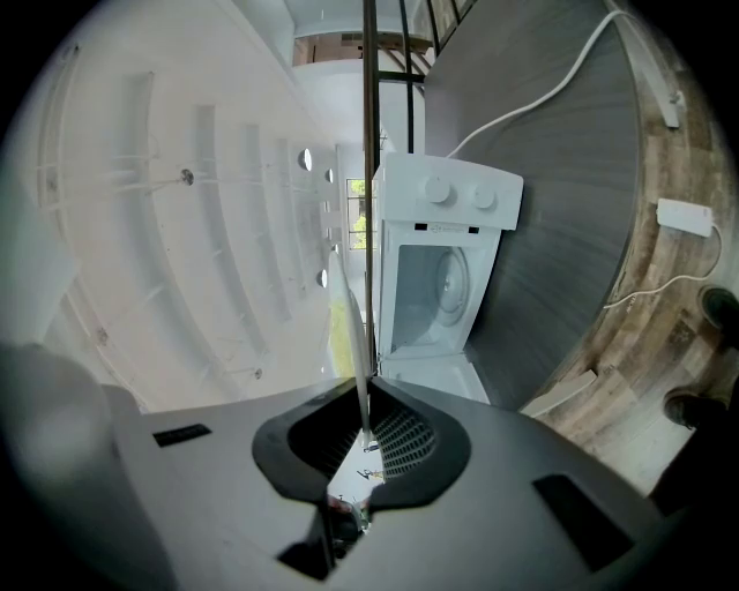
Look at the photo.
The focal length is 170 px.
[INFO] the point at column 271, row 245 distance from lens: 446 centimeters.
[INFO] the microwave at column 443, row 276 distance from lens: 49 centimeters.
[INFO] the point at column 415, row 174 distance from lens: 21 centimeters.
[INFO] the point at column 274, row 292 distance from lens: 474 centimeters.
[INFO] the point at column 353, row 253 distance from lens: 792 centimeters.
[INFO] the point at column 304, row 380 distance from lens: 378 centimeters.
